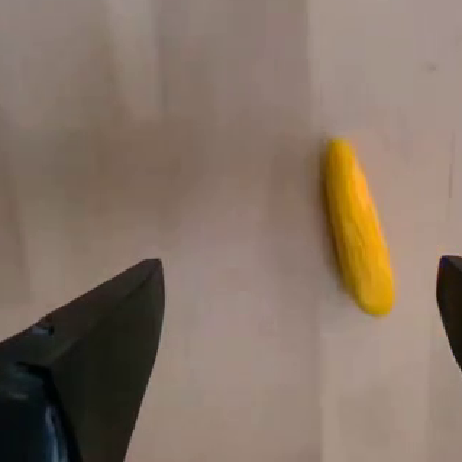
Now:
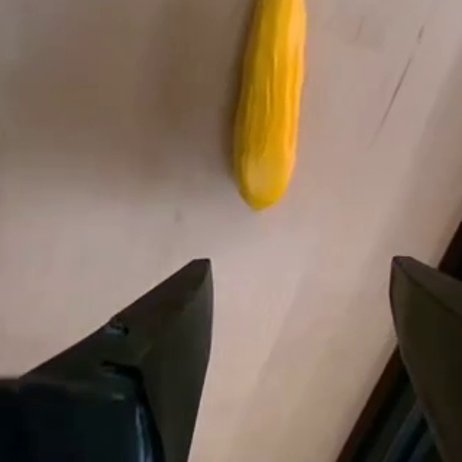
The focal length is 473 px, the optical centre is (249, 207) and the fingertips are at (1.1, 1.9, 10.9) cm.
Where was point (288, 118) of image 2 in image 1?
[381, 252]
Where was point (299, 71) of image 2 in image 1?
[375, 220]
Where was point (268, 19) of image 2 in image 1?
[341, 198]
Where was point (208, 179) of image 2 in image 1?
[335, 307]
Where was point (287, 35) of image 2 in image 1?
[359, 202]
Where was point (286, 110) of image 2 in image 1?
[377, 249]
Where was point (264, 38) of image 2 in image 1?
[343, 211]
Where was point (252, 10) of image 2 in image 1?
[325, 190]
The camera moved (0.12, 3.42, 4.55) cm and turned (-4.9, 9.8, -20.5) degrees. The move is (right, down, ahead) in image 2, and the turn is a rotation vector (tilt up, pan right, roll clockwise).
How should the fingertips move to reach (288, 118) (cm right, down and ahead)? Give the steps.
Same point in image 1: (381, 252)
Lens distortion: small
Corrected for the turn = (381, 252) rotated by (4.9, -9.8, 20.5) degrees = (282, 239)
Disparity in y = 239 - 118 = 121 px
Pixels from centre = 239 - 207 = 32 px
Depth = (focal length · move down - pixels from centre · move ahead) / disparity = (473 · 3.42 - 32 · 4.55) / 121 = (1617.66 - 145.6) / 121 = 1472.06 / 121 = 12.2 cm
Right of the camera = (x - centre x) · depth / focal length = (288 - 249) · 12.2 / 473 = 1.0 cm
Down from the camera = (y - centre y) · depth / focal length = (118 - 207) · 12.2 / 473 = -2.3 cm
From the fingertips = (right, down, depth) - fingertips = (1.0, -2.3, 12.2) - (1.1, 1.9, 10.9) = (-0.1, -4.2, 1.3) cm
Is that point where the fingertips would close? no
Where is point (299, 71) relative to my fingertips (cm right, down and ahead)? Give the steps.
Same point in image 1: (375, 220)
Lens distortion: small
Corrected for the turn = (375, 220) rotated by (4.9, -9.8, 20.5) degrees = (288, 208)
Disparity in y = 208 - 71 = 137 px
Pixels from centre = 208 - 207 = 1 px
Depth = (focal length · move down - pixels from centre · move ahead) / disparity = (473 · 3.42 - 1 · 4.55) / 137 = (1617.66 - 4.55) / 137 = 1613.11 / 137 = 11.8 cm
Right of the camera = (x - centre x) · depth / focal length = (299 - 249) · 11.8 / 473 = 1.2 cm
Down from the camera = (y - centre y) · depth / focal length = (71 - 207) · 11.8 / 473 = -3.4 cm
From the fingertips = (right, down, depth) - fingertips = (1.2, -3.4, 11.8) - (1.1, 1.9, 10.9) = (0.1, -5.3, 0.9) cm
Is that point where the fingertips would close? no
